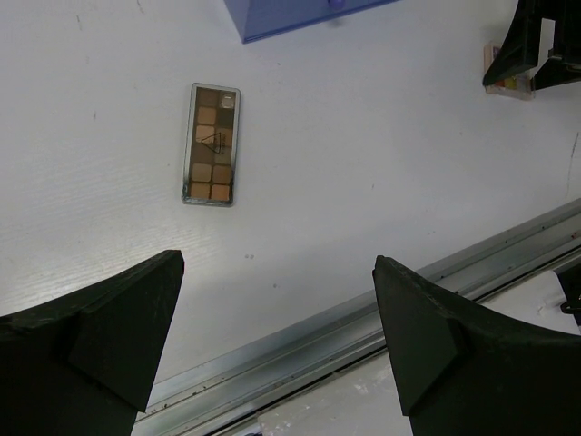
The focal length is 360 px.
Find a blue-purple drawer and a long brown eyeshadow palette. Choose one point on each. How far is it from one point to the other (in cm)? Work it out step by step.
Blue-purple drawer: at (259, 18), depth ~ 37.4 cm
Long brown eyeshadow palette: at (214, 108), depth ~ 38.0 cm
Offset in the image plane ~ 10.5 cm
Depth offset = 38.0 - 37.4 = 0.6 cm
Total distance = sqrt(offset in the image plane**2 + depth offset**2) = sqrt(10.5**2 + 0.6**2) = 10.5 cm
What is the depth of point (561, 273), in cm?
45.6
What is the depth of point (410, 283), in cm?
10.7
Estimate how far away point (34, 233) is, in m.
0.331
